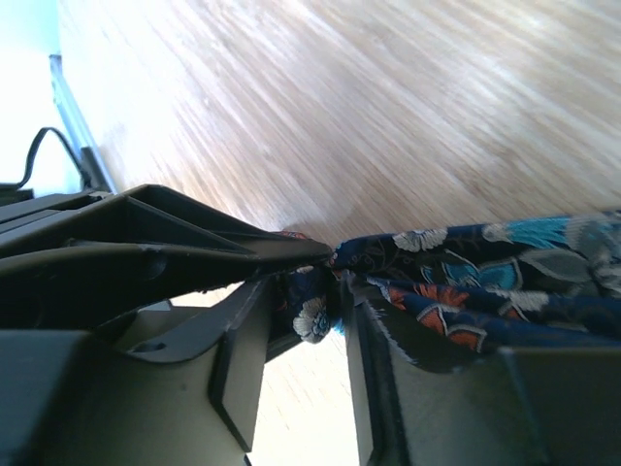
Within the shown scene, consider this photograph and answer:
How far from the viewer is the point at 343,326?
15.2 cm

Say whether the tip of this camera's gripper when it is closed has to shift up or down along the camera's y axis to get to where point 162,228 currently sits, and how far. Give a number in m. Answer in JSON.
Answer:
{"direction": "up", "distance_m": 0.019}

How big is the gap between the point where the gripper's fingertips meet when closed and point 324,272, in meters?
0.009

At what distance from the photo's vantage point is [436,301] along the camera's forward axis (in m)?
0.115

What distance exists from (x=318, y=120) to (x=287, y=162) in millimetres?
28

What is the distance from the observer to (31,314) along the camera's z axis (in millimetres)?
70

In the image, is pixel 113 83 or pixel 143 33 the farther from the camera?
pixel 113 83

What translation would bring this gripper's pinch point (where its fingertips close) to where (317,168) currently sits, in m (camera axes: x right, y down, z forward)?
(0.005, -0.045, 0.010)

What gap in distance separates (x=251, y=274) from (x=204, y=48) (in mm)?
152

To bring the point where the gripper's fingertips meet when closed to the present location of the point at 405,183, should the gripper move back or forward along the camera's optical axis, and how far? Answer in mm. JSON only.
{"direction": "back", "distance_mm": 22}

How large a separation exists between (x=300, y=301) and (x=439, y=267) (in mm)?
53

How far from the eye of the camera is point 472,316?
0.342 feet

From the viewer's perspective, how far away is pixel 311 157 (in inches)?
6.34

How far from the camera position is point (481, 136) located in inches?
4.12

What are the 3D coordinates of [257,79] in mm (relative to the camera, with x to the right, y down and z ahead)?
(-26, -73, 180)

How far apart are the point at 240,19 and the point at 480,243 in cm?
15.3

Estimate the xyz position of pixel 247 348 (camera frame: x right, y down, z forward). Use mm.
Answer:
(-17, 30, 98)

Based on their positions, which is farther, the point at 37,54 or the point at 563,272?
the point at 37,54

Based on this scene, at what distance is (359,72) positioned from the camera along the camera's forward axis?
0.133 meters

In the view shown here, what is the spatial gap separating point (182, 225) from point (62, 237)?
42 millimetres

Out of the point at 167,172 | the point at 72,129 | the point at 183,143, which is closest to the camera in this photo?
the point at 183,143

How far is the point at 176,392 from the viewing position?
1.96 inches

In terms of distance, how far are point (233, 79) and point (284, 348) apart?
5.40 inches

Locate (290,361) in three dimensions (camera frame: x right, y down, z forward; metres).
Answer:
(-0.012, 0.070, 0.206)

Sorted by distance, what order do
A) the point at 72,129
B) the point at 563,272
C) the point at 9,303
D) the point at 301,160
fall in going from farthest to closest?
the point at 72,129, the point at 301,160, the point at 563,272, the point at 9,303

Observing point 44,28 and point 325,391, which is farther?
point 44,28

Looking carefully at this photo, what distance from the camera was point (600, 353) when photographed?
0.034 metres
